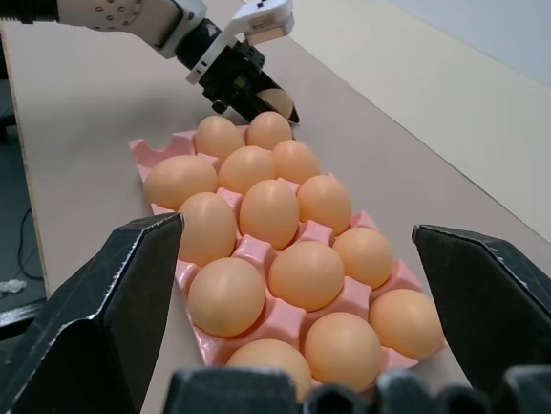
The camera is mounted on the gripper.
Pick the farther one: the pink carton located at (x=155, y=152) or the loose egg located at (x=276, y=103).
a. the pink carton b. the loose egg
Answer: b. the loose egg
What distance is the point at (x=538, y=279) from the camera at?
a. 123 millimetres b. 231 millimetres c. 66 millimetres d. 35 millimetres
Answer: c. 66 millimetres
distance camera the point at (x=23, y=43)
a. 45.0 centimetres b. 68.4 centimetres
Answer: a. 45.0 centimetres
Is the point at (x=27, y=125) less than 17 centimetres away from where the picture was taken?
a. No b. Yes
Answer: a. No
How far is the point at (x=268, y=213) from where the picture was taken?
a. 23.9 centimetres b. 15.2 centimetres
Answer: a. 23.9 centimetres
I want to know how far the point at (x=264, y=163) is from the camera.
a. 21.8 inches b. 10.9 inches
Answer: b. 10.9 inches
